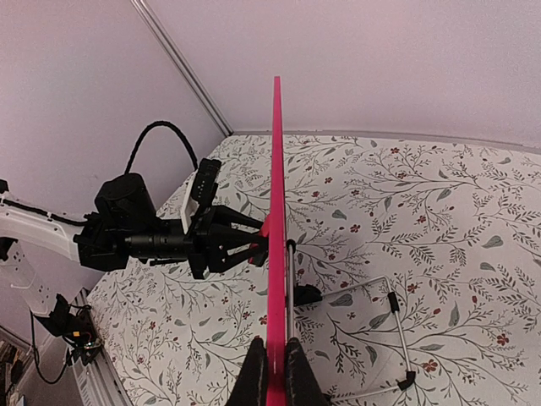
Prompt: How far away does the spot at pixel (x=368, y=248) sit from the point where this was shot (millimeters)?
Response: Approximately 407mm.

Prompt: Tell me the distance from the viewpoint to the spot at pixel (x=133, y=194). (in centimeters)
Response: About 32.7cm from the camera.

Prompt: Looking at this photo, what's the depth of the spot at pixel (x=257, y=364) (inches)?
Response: 2.9in.

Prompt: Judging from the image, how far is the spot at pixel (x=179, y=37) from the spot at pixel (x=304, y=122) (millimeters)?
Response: roughly 472mm

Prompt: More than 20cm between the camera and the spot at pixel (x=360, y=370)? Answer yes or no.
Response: yes

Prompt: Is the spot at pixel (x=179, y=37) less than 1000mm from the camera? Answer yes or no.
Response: yes

